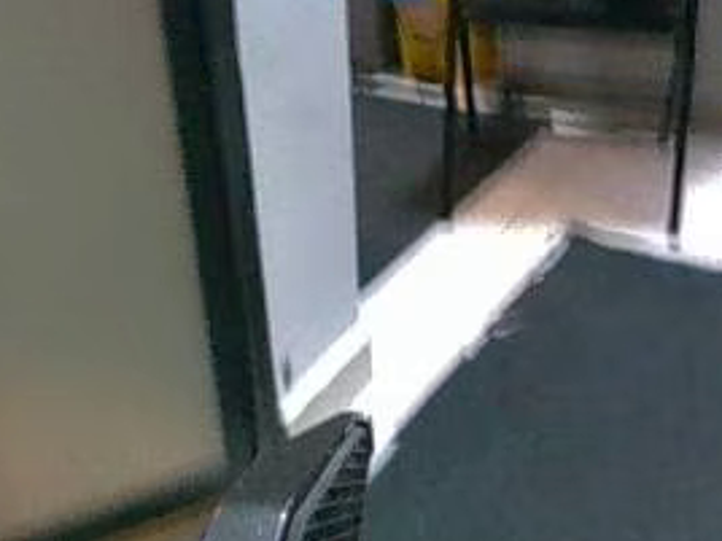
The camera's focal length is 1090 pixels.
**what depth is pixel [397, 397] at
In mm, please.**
about 1382 mm

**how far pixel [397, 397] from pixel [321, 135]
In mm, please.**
about 374 mm

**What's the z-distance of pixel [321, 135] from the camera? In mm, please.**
about 1182 mm

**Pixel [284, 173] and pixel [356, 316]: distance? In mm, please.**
about 258 mm

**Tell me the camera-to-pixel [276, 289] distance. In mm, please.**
about 1160 mm

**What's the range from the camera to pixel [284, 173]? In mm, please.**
about 1130 mm

